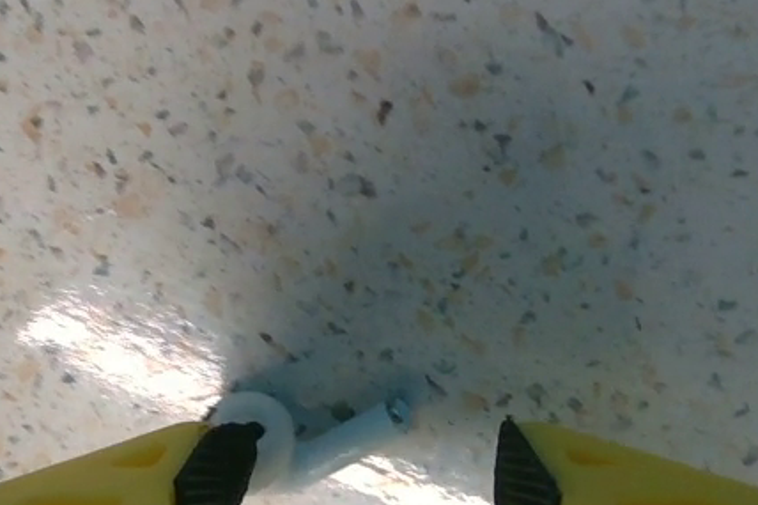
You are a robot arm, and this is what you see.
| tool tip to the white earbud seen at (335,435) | 18 millimeters |
